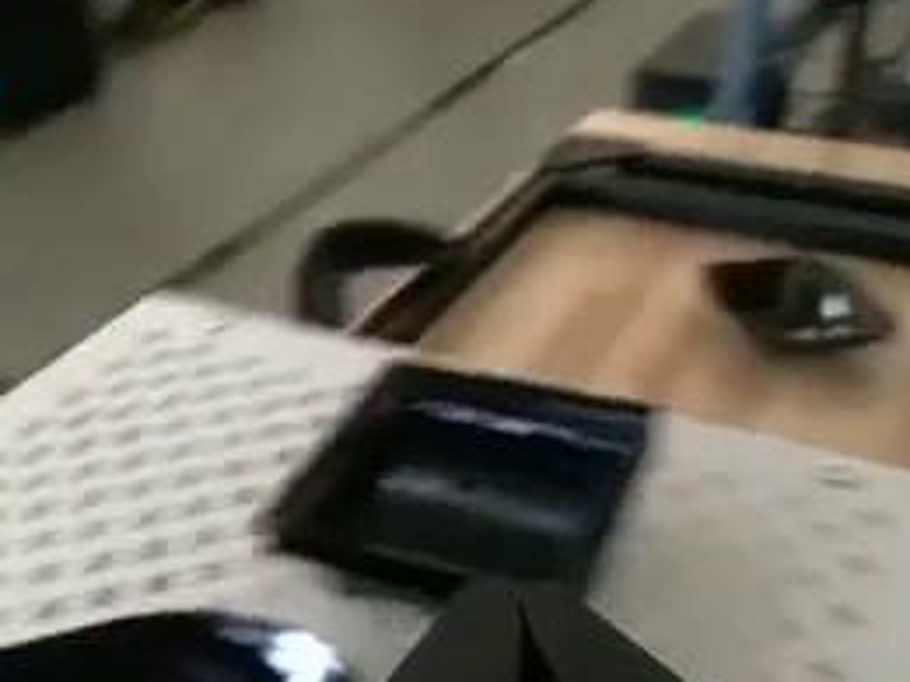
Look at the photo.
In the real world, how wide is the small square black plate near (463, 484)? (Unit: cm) 6.2 centimeters.
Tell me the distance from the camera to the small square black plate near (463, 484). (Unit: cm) 24.4 centimeters.
